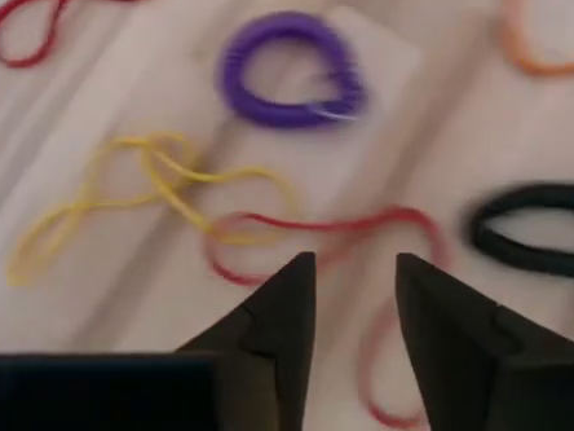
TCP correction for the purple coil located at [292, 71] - 2.1 cm to the left / 4.7 cm up.
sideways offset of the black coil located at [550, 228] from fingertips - 7.4 cm to the right.
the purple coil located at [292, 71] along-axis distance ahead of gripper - 7.2 cm.
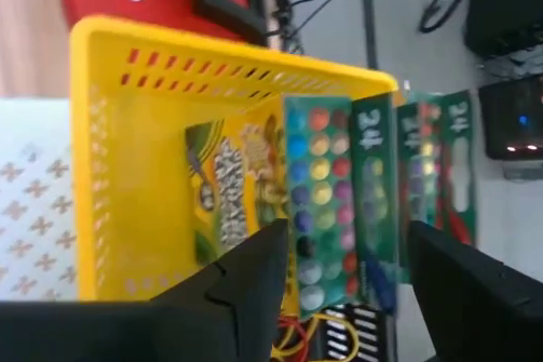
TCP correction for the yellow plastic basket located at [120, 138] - 10.6 cm to the left / 1.2 cm up.
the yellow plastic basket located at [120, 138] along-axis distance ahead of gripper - 6.5 cm.
